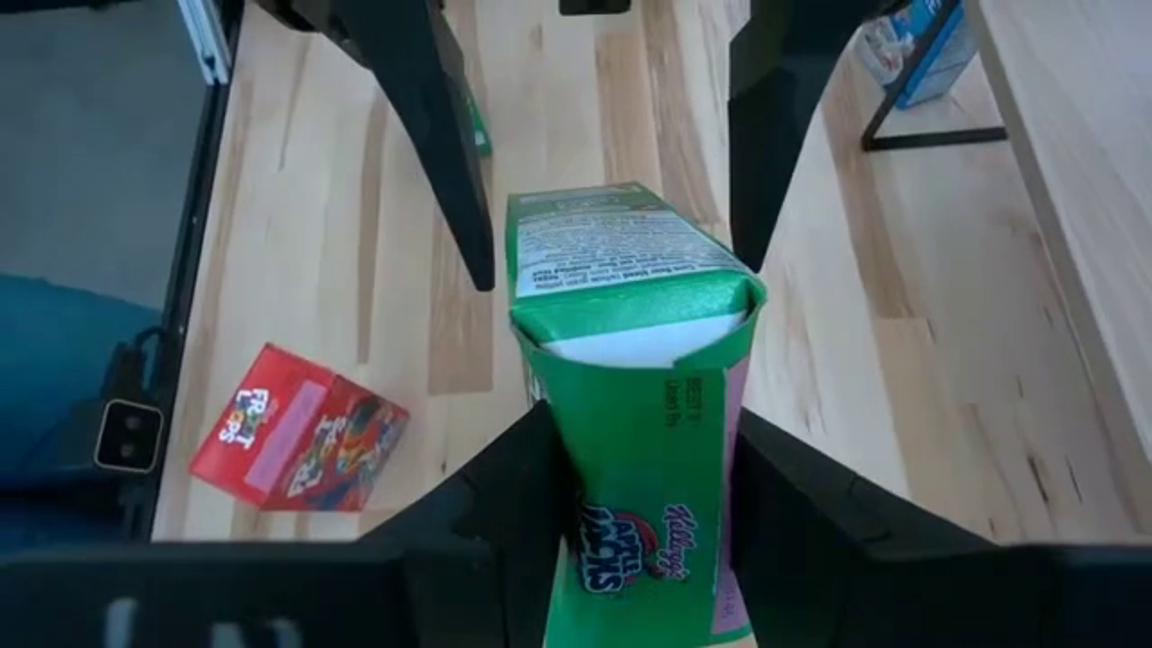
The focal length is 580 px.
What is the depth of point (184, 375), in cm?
42.1
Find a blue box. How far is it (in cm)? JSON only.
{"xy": [890, 35], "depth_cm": 43.7}
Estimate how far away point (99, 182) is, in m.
1.517
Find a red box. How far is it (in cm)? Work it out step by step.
Position in the image: (297, 447)
Edge pixels: (266, 507), (334, 375)
Size in pixels = sqrt((334 - 266)^2 + (507 - 375)^2) = 148 px
Physical size: about 6.9 cm
Depth = focal length * physical size / size in pixels = 580 * 6.9 / 148 = 27.0 cm
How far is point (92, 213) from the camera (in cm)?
148.6
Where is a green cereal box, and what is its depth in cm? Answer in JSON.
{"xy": [638, 297], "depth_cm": 8.3}
